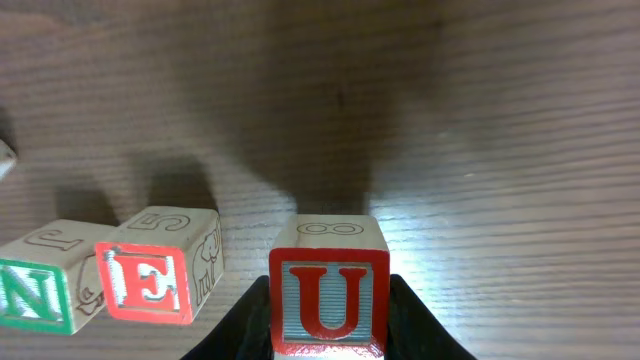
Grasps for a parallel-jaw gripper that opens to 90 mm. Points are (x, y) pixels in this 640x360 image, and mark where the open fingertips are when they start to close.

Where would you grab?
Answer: [[88, 179], [279, 279]]

